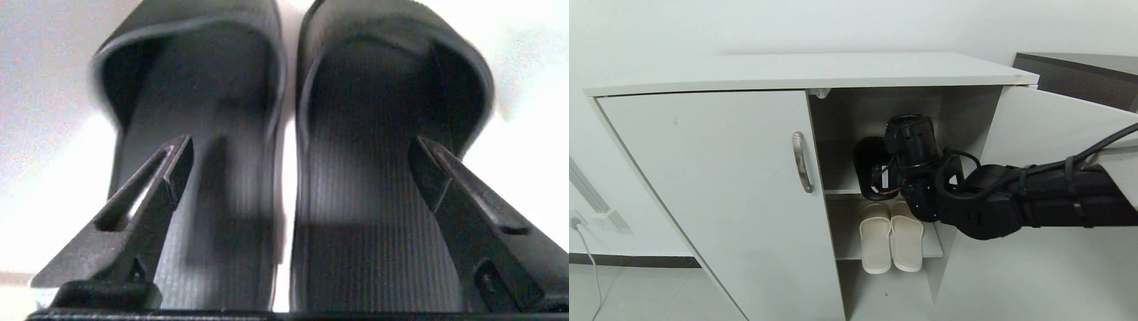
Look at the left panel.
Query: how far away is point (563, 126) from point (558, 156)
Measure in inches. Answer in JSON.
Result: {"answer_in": 0.8}
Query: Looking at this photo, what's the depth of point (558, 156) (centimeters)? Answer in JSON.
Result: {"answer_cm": 18.8}
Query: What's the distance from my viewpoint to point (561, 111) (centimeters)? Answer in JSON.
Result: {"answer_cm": 18.7}
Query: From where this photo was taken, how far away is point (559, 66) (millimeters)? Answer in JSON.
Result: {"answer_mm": 189}
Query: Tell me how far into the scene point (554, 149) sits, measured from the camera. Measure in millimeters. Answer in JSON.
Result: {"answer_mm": 190}
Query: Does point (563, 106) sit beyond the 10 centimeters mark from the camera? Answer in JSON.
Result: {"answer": true}
